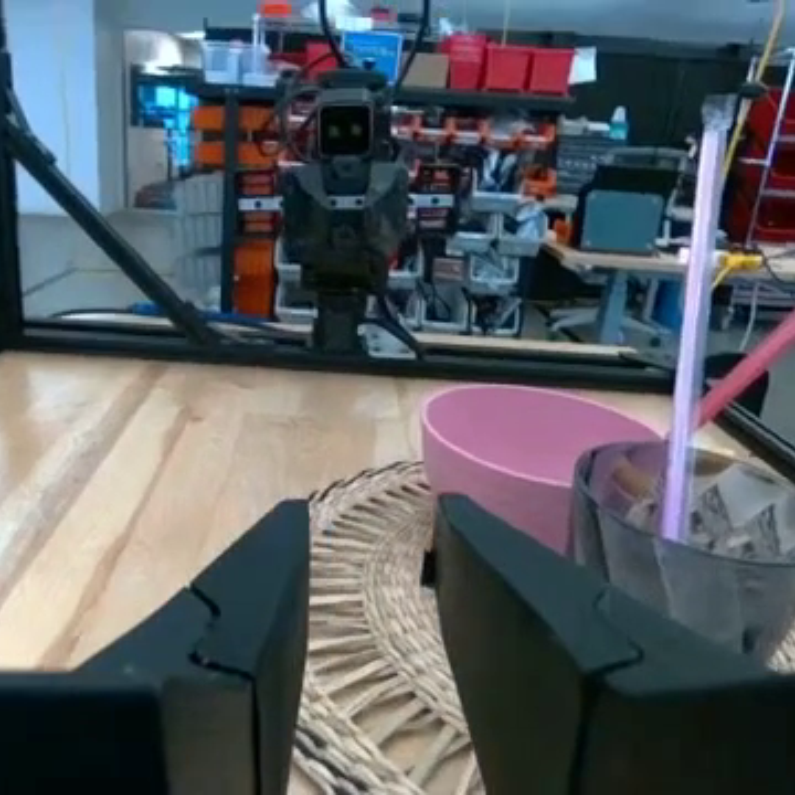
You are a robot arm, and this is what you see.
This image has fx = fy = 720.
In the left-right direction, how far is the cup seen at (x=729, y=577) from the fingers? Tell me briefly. Something like 4.9 inches right.
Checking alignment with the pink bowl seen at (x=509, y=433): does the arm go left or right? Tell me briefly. From what I can see, right.
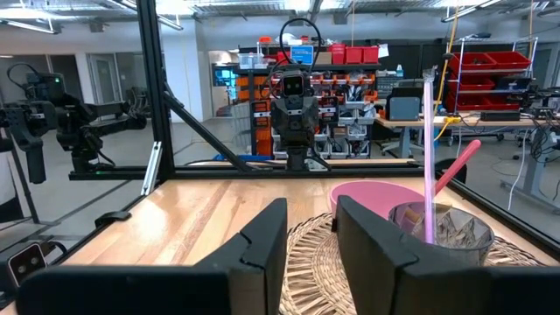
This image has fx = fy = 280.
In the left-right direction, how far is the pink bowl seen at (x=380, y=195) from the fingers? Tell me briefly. Something like 6.3 inches right.
